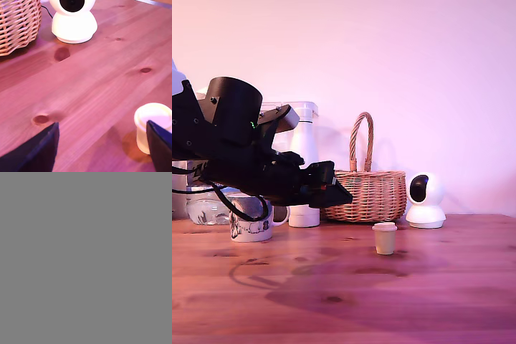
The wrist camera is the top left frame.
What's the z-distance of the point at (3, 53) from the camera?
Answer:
approximately 327 mm
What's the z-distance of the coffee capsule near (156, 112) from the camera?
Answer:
approximately 191 mm
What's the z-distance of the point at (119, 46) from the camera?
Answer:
approximately 371 mm
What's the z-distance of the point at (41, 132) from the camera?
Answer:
approximately 118 mm
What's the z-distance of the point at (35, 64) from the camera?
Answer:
approximately 330 mm
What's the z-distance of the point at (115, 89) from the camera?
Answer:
approximately 282 mm
